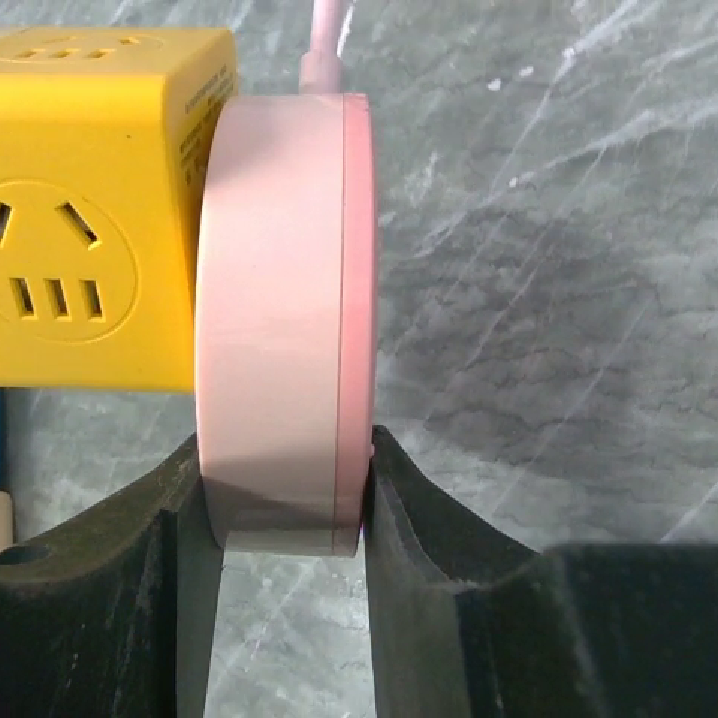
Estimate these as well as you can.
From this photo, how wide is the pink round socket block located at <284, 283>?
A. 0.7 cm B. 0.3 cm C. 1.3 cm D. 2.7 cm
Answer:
D
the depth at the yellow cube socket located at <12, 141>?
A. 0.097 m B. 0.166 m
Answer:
A
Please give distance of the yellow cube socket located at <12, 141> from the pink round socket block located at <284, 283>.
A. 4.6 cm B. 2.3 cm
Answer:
A
